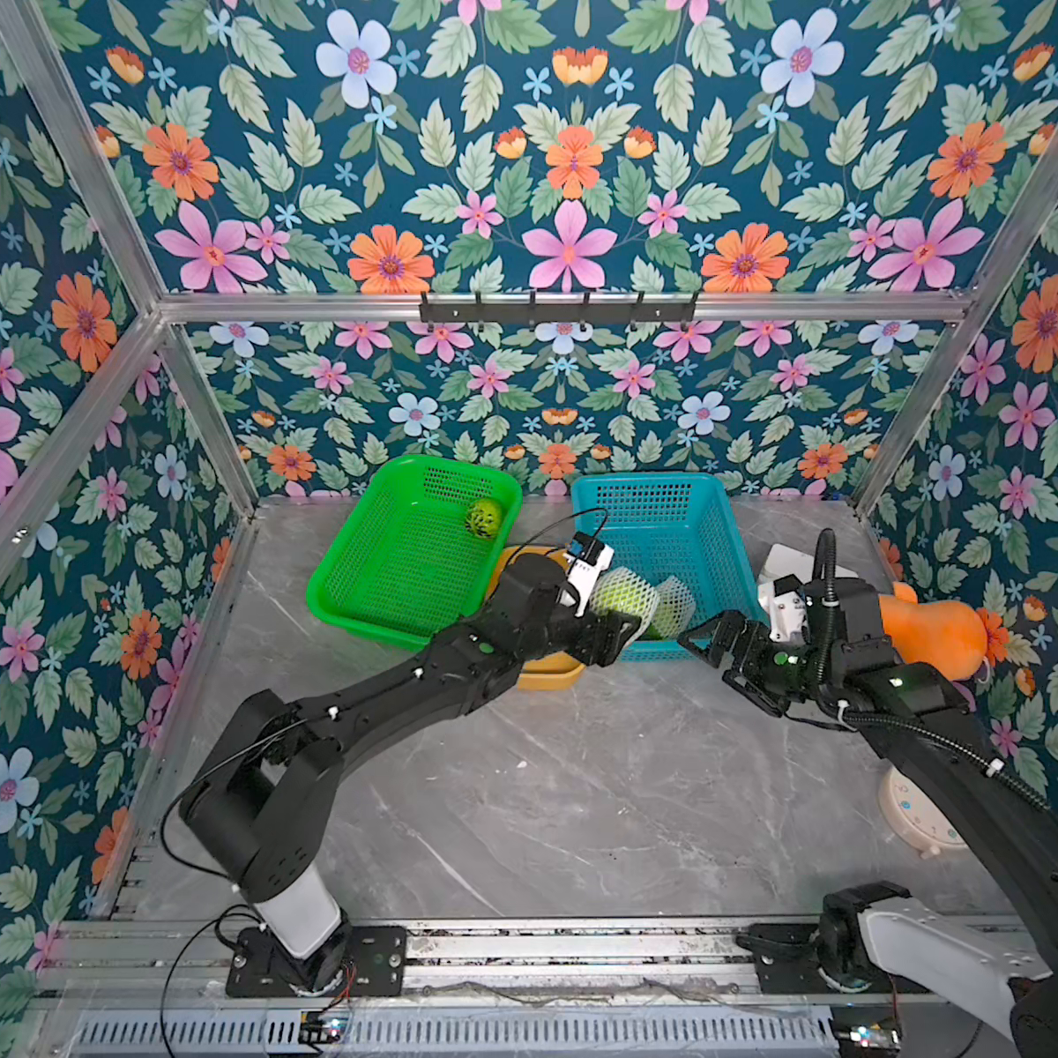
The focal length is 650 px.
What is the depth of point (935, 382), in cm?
103.5
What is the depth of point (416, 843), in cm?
84.5
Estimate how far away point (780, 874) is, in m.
0.820
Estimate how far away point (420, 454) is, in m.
1.184
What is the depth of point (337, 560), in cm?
103.0
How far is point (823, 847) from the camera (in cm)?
83.8
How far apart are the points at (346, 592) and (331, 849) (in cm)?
39.5
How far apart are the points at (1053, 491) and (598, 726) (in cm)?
67.5
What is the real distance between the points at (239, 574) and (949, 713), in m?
1.058
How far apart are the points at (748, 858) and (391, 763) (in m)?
0.489
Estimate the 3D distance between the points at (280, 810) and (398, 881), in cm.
43.8
